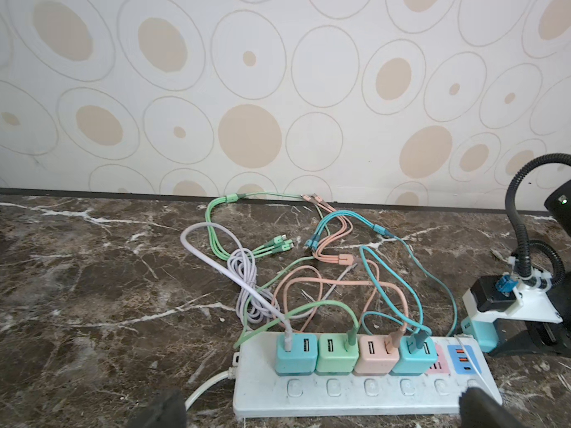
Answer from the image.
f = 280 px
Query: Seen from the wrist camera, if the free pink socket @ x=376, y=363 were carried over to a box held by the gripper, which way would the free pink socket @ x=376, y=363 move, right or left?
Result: left
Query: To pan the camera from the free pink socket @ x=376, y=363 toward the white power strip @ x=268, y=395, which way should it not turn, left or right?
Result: right
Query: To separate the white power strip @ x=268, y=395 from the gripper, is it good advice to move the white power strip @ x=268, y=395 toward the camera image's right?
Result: no
